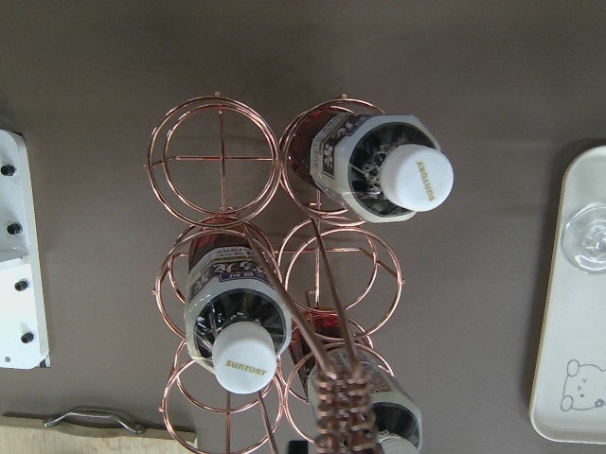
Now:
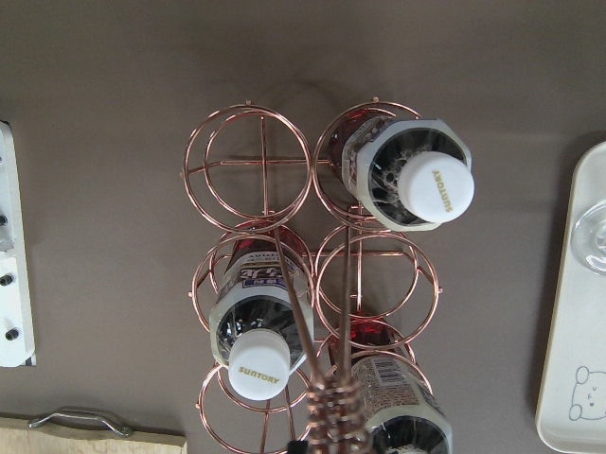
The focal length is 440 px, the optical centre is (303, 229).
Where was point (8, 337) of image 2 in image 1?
[23, 340]
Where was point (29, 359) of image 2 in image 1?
[44, 361]
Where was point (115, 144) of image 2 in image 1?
[125, 153]
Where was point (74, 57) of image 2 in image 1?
[85, 70]
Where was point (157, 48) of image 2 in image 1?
[166, 62]
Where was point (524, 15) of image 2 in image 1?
[515, 29]
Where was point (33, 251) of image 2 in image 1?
[47, 257]
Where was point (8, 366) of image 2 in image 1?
[24, 368]
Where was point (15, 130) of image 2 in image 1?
[28, 140]
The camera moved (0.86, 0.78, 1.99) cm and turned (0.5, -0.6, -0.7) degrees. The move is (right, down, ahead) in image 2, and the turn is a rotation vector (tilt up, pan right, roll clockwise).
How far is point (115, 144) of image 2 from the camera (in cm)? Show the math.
In image 1: (125, 153)
Lens distortion: small
Without the rotation = (125, 153) rotated by (-0.5, 0.6, 0.7) degrees = (132, 155)
Disparity in x = 132 − 115 = 17 px
Pixels from centre = 132 − 303 = -171 px
Depth = (focal length × move right − pixels from centre × move ahead) ÷ disparity = (440 × 0.86 − (-171) × 1.99) ÷ 17 = (378.4 − (-340.29)) ÷ 17 = 718.69 ÷ 17 = 42.3 cm
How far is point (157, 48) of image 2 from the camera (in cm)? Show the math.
In image 1: (166, 62)
Lens distortion: small
Without the rotation = (166, 62) rotated by (-0.5, 0.6, 0.7) degrees = (173, 65)
Disparity in y = 65 − 48 = 17 px
Pixels from centre = 65 − 229 = -164 px
Depth = (focal length × move down − pixels from centre × move ahead) ÷ disparity = (440 × 0.78 − (-164) × 1.99) ÷ 17 = (343.2 − (-326.36)) ÷ 17 = 669.56 ÷ 17 = 39.4 cm
